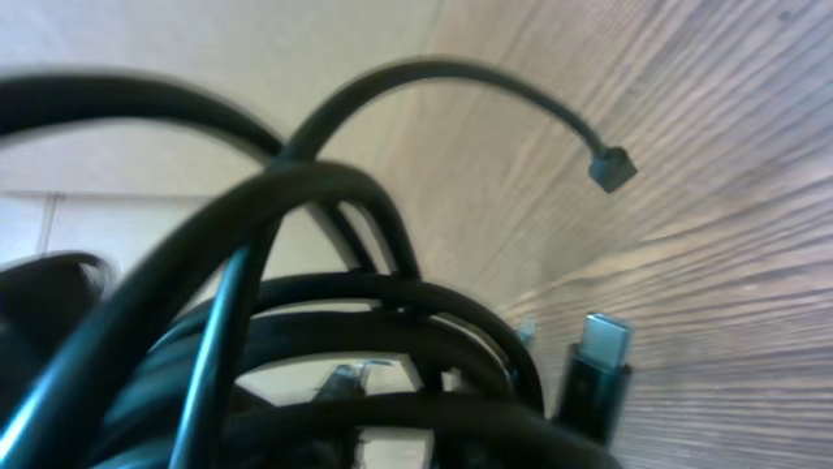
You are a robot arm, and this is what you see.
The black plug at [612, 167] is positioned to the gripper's right.
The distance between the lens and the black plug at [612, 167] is 10 inches.
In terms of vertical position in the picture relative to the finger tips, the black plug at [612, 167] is further up.
